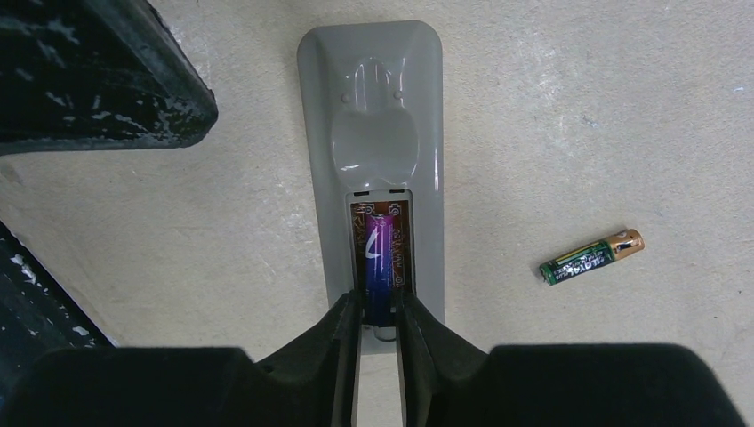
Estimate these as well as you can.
Input: Would it be wrong to deny that the purple battery near (378,253) is to the right of the dark battery near (616,246), from the camera's perspective?
Output: no
Input: If a divider is placed between the dark battery near (616,246) and the purple battery near (378,253), on which side of it in the image does the dark battery near (616,246) end up, right or left?
Output: right
